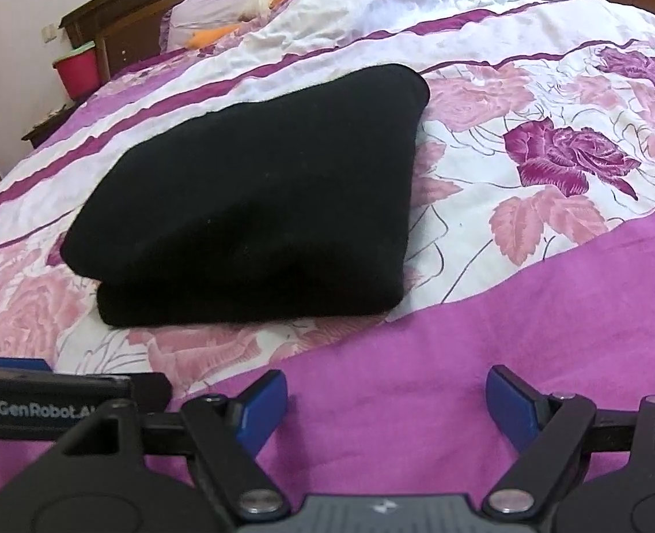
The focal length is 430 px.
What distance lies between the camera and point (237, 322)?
0.691 ft

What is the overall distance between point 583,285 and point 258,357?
0.15 meters

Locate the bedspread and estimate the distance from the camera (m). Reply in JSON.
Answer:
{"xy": [611, 288], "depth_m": 0.155}

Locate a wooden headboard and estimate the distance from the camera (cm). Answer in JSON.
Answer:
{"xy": [150, 5], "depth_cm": 177.8}

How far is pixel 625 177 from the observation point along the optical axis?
8.06 inches

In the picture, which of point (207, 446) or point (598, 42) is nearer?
point (207, 446)

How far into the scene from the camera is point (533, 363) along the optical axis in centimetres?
14.3

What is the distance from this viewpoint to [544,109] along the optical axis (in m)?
0.28

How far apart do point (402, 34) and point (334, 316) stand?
0.50m

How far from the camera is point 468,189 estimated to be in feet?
0.74

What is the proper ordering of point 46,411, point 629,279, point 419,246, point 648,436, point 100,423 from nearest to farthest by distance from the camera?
1. point 648,436
2. point 100,423
3. point 46,411
4. point 629,279
5. point 419,246

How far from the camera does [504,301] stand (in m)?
0.17

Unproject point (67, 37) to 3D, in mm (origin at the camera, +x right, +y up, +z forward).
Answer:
(-1533, 1282, 1855)

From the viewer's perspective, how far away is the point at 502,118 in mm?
282

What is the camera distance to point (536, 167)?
227 millimetres

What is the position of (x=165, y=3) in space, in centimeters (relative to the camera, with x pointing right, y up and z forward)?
(-87.3, 131.9, 177.3)

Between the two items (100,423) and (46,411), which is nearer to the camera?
(100,423)

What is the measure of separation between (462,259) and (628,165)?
5.53 inches

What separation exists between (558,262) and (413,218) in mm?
79
